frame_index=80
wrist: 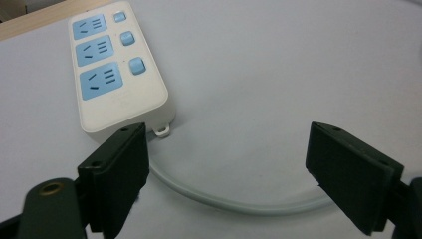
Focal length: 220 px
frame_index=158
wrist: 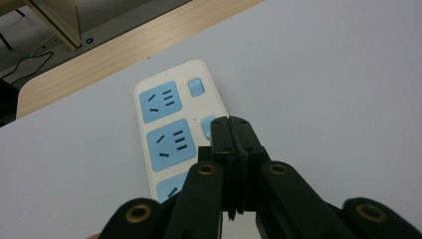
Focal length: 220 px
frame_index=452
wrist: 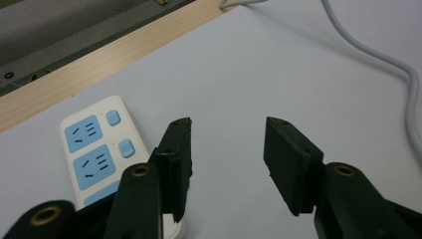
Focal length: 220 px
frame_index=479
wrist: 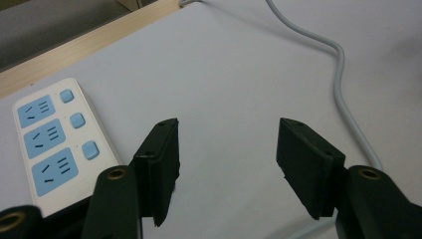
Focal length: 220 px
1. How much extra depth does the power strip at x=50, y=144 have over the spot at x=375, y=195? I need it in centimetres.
~14.5 cm
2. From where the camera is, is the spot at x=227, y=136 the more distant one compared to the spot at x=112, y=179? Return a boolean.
true
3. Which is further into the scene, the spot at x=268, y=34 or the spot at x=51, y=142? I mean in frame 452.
the spot at x=268, y=34
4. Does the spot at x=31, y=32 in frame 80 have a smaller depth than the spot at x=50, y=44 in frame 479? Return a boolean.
true
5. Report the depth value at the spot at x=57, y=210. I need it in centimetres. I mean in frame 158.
~18.8 cm
